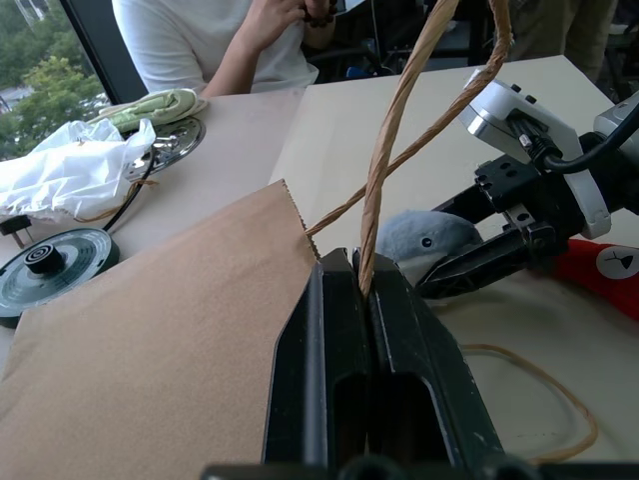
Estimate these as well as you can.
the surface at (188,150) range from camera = 53.5 cm
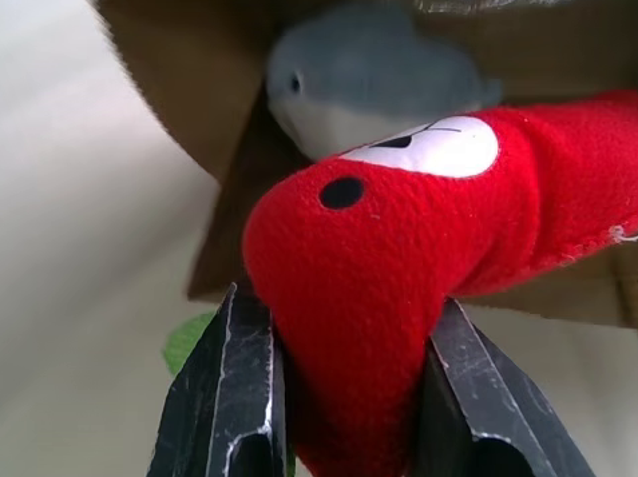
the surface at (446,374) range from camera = 6.4 cm
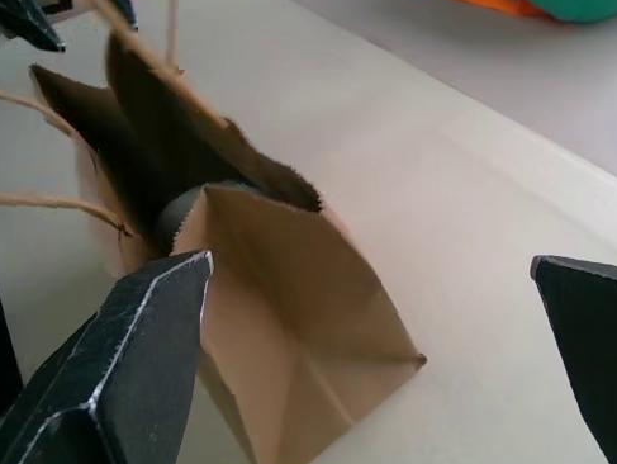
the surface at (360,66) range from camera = 47.6 cm
